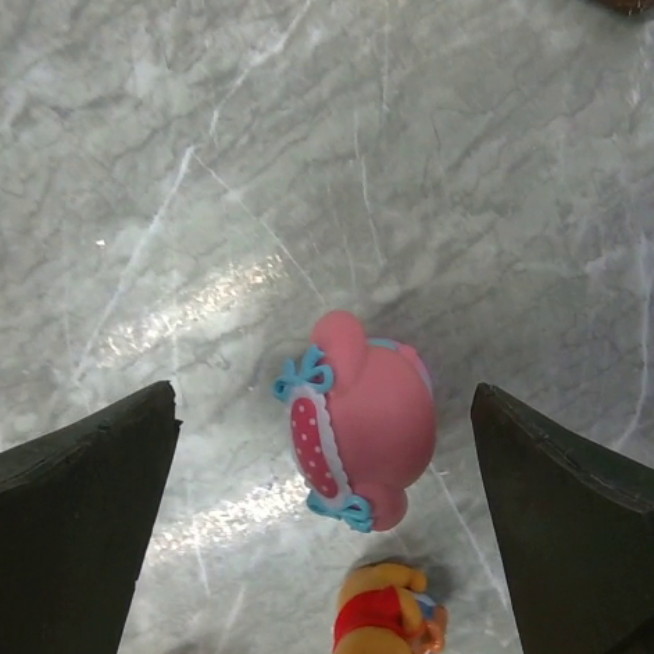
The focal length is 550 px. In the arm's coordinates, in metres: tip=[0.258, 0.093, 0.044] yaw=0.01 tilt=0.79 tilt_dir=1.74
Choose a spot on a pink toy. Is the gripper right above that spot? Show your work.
Pink toy: pixel (357, 396)
Spot straight below the gripper: (323, 397)
Offset right in the picture ≈ 0.012 m
Offset up in the picture ≈ 0.004 m
Picture right, in the arm's axes = (cos(yaw), sin(yaw)) = (cos(0.01), sin(0.01)) = (1.000, 0.010)
Picture up, in the arm's axes = (-sin(yaw), cos(yaw)) = (-0.010, 1.000)
Move = offset right · picture right + offset up · picture up = 0.012 · (1.000, 0.010) + 0.004 · (-0.010, 1.000) = (0.012, 0.004) m
Goal = tip + move = (0.258, 0.093) + (0.012, 0.004) = (0.270, 0.097) m
Length of the move = √(0.012² + 0.004²) = 0.013 m
Lined up (within 0.02 m)? 0.013 < 0.02, so yes
